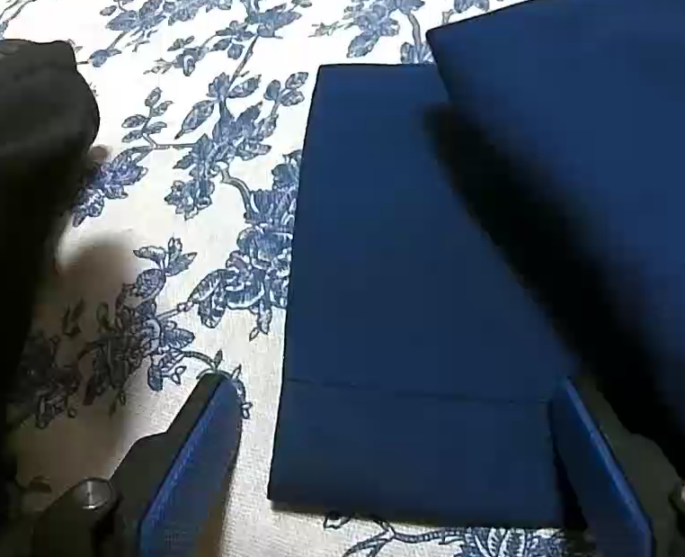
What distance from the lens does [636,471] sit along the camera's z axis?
0.076 meters

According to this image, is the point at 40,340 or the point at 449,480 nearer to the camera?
the point at 449,480

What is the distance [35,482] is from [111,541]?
0.158 feet

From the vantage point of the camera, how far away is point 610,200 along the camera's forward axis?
10.4 centimetres

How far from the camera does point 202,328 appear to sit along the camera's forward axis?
0.121 metres

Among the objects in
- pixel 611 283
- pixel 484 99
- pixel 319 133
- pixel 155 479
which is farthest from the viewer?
pixel 319 133

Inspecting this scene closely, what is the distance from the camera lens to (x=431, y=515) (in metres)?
0.095

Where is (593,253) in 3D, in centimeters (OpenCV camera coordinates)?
(5.2, -0.5, 10.7)

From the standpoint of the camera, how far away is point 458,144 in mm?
141

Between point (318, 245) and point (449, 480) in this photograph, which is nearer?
point (449, 480)

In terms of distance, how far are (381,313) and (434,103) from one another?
6.7 centimetres

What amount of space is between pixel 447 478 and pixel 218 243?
7.6 cm

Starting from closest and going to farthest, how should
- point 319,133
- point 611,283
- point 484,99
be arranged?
1. point 611,283
2. point 484,99
3. point 319,133

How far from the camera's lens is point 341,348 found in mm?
116

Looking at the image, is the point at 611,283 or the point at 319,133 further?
the point at 319,133

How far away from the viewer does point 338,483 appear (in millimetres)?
100

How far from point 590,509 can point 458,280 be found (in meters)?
0.058

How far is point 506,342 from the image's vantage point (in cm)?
11.3

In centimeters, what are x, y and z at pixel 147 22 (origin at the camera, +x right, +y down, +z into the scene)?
(-8.0, -10.0, 19.6)

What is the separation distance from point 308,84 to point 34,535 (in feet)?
0.463

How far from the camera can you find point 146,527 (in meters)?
0.072

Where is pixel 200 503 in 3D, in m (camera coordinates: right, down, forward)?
(-0.025, 0.040, 0.090)

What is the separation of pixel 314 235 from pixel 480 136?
0.047 metres
